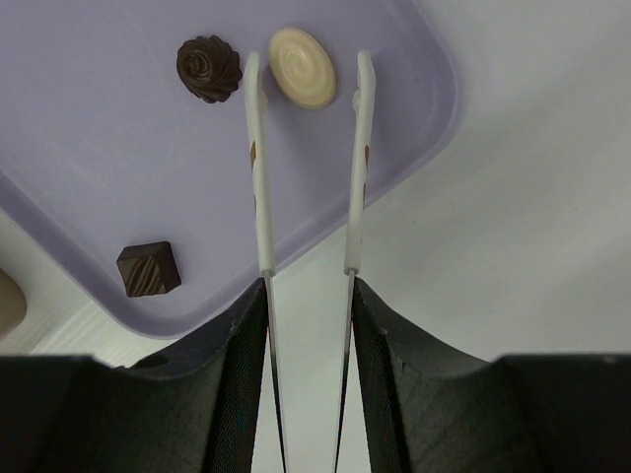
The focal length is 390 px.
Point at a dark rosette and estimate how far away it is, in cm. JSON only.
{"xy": [209, 68], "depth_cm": 17.1}
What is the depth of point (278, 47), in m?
0.175
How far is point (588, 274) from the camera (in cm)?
21.3
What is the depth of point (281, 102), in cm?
18.9
